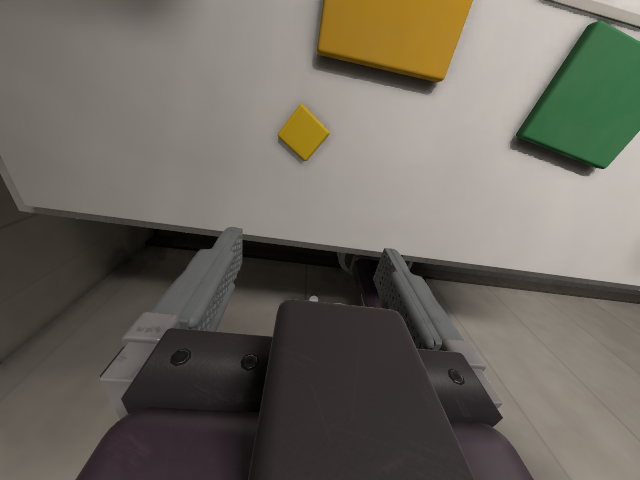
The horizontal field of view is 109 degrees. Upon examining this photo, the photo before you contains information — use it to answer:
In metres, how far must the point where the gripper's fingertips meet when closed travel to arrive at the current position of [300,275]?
1.128

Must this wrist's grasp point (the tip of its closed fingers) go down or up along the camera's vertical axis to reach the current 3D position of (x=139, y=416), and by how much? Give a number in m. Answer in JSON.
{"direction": "down", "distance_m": 0.026}

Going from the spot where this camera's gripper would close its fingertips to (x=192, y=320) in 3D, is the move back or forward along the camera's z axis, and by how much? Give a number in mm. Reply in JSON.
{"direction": "back", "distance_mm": 76}

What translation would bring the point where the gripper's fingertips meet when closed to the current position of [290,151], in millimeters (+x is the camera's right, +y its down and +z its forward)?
(-35, -131, 150)

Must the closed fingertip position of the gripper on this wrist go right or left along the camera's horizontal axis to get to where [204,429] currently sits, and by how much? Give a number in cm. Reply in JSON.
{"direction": "left", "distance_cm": 1.9}

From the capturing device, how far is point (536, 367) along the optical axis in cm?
100.0

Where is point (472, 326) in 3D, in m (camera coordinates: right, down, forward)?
(0.775, 0.440, 1.153)

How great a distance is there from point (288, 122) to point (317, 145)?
0.045 meters

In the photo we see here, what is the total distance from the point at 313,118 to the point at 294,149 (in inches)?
1.74

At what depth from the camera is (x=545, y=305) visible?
143.0 centimetres

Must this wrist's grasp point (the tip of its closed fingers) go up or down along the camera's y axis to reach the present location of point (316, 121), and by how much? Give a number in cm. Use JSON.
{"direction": "up", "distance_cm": 15.9}

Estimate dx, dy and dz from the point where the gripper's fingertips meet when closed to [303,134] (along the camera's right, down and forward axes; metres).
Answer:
(-0.016, -0.146, 0.133)

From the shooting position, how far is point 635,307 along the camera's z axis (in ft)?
5.263

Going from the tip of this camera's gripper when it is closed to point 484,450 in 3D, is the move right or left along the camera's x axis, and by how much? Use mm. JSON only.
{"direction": "right", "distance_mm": 43}

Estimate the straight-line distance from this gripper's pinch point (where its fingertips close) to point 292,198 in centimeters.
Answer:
20.0

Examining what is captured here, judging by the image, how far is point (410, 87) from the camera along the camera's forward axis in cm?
27.6

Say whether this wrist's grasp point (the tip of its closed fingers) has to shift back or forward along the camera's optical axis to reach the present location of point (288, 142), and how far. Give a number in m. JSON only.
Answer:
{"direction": "forward", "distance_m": 0.137}

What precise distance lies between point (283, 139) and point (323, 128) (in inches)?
2.09

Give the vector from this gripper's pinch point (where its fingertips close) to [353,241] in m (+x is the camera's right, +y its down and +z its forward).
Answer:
(0.062, -0.008, 0.224)

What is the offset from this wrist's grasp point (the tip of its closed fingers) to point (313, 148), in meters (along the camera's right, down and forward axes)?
(-0.004, -0.131, 0.141)
